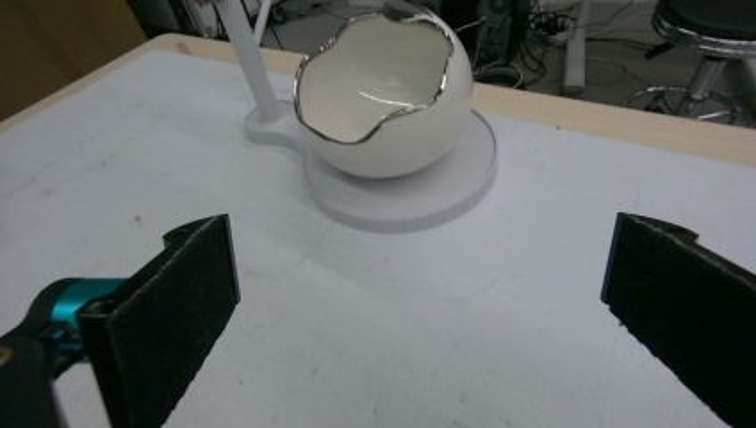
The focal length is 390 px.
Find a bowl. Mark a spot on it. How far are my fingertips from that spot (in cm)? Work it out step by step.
Where the fingertips would meet: pixel (408, 236), depth ≈ 11.2 cm
Bowl: pixel (384, 84), depth ≈ 33.8 cm
Ahead = object depth - fingertip depth = 33.8 - 11.2 = 22.6 cm
Right of the fingertips ≈ -0.3 cm
Down from the fingertips ≈ -11.9 cm
Straight-line distance = sqrt(ahead^2 + right^2 + down^2) = sqrt(22.6^2 + (-0.3)^2 + (-11.9)^2) = 25.5 cm
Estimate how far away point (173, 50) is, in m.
0.63
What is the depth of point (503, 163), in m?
0.33
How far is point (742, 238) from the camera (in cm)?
25.3
